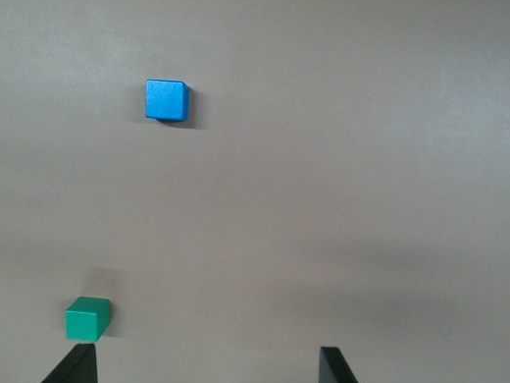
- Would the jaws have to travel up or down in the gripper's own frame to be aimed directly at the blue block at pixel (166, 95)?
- up
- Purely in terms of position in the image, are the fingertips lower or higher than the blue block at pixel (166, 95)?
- lower
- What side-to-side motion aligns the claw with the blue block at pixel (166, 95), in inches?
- left by 3.1 inches
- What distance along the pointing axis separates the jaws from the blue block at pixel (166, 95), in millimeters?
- 356 millimeters
